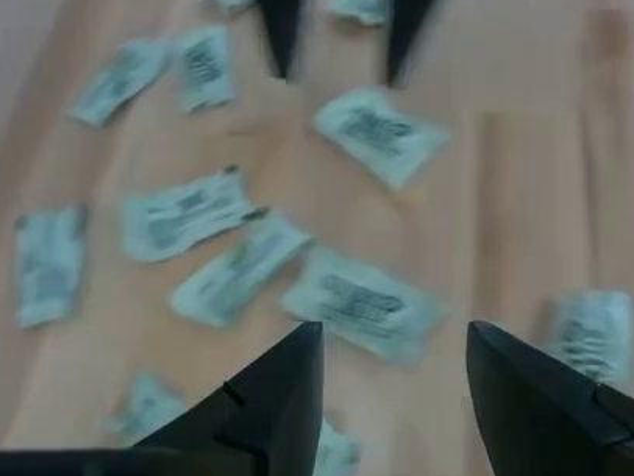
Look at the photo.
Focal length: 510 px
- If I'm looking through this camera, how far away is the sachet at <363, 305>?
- 0.194m
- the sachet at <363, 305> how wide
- 0.030m
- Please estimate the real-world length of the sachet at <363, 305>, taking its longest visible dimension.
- 0.055m
